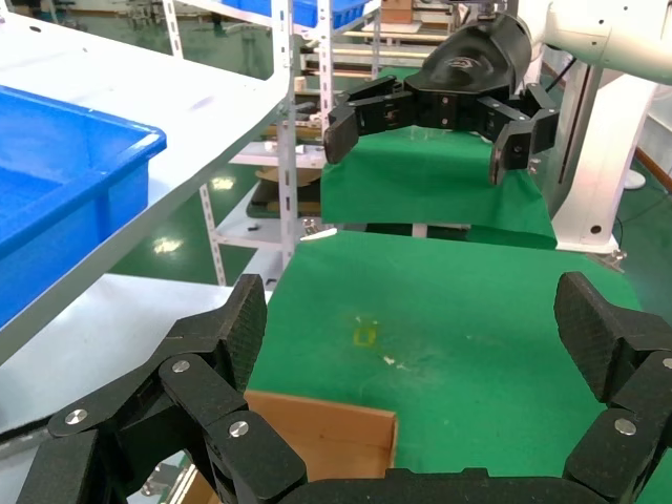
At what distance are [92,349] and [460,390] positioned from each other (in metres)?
0.628

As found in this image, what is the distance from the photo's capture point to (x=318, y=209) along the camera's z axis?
1660 mm

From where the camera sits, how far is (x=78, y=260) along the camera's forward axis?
1.105 ft

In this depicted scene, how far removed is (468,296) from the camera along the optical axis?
29.11 inches

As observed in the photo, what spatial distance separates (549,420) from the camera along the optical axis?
1.747ft

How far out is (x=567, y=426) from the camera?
0.522 metres

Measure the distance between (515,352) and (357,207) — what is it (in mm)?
899

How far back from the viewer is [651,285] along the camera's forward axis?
2.125 meters

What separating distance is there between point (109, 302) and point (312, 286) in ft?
1.418

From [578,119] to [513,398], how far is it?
4.898 ft

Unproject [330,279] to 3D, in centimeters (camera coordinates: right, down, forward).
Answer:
(-0.8, 4.8, 78.7)

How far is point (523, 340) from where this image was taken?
0.650 meters

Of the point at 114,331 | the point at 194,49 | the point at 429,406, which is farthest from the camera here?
the point at 194,49

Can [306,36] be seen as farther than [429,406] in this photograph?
Yes

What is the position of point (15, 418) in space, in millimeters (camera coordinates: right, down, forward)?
(-465, 244, 705)

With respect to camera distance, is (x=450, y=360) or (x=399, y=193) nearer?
(x=450, y=360)

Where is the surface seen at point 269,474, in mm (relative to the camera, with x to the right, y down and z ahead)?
(-11, 37, 76)

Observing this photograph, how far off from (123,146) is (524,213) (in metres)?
1.187

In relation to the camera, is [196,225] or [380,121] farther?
[196,225]

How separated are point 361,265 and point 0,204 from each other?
1.793 feet

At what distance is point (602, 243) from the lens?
188.7 centimetres

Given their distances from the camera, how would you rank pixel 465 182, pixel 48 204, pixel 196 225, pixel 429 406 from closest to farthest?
1. pixel 48 204
2. pixel 429 406
3. pixel 465 182
4. pixel 196 225

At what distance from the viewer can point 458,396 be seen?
56.8cm
